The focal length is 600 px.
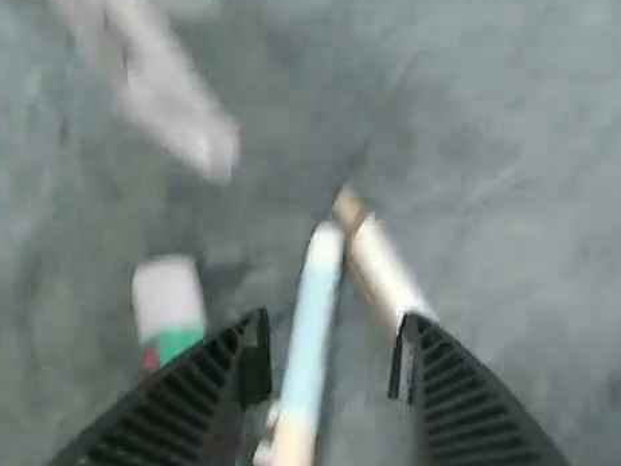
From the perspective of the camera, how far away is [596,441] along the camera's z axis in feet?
0.635

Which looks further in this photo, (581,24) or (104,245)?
(581,24)

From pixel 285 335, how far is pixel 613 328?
0.113 m

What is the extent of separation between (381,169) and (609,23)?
0.139 metres

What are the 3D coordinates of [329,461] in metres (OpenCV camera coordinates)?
(0.006, 0.071, 0.191)

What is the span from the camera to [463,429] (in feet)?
0.308

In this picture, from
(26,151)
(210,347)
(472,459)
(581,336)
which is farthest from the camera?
(26,151)

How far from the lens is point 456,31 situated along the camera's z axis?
27.6cm

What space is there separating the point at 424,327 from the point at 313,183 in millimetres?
122

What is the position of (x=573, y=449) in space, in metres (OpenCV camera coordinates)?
(0.083, 0.069, 0.193)

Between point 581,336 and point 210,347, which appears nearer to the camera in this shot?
point 210,347

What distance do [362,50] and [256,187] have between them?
8.4 centimetres

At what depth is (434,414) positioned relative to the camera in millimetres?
97

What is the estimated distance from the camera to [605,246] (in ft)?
0.754

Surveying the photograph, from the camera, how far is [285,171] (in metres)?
0.242

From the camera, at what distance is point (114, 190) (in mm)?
237

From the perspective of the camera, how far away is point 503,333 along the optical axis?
0.679 ft

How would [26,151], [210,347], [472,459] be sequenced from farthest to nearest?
[26,151] → [210,347] → [472,459]

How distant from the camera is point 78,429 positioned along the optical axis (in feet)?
0.644

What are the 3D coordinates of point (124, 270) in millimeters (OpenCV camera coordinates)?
(-67, 14, 221)

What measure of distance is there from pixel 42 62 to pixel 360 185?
0.491 ft

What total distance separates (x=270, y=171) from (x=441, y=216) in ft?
0.228
